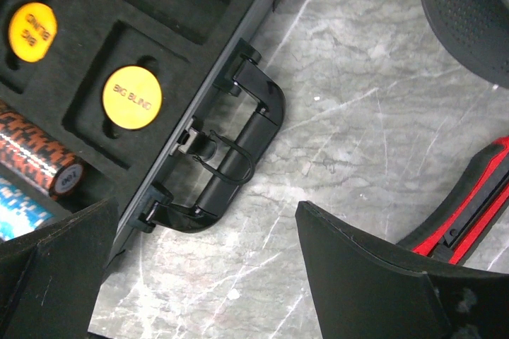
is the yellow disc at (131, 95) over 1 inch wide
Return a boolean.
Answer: true
